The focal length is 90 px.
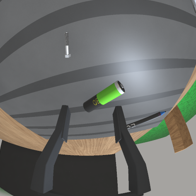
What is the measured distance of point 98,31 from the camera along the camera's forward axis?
5.7 centimetres

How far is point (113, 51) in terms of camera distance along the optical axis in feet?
0.233

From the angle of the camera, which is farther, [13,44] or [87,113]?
[87,113]

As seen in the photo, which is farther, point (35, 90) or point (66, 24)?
point (35, 90)

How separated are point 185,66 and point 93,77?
0.397 feet

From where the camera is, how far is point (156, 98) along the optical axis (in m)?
0.126

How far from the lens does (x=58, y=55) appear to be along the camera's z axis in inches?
2.74

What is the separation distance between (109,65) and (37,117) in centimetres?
15.5

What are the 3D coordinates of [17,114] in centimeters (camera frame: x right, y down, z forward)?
(-16.5, 3.6, 14.0)

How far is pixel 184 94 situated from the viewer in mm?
125

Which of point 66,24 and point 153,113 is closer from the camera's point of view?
point 66,24

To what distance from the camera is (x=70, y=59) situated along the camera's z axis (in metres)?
0.074

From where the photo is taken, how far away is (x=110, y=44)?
6.6 centimetres

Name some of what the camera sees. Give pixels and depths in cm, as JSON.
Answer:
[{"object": "pen", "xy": [145, 119], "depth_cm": 16.6}, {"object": "battery", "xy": [104, 96], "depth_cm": 9.5}, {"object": "bolt", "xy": [66, 45], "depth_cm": 6.1}]

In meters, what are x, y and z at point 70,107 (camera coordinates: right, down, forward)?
(-0.037, 0.013, 0.126)

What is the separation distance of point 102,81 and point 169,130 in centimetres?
158.3

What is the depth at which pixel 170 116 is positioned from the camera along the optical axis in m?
1.122

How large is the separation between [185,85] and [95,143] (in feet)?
0.997
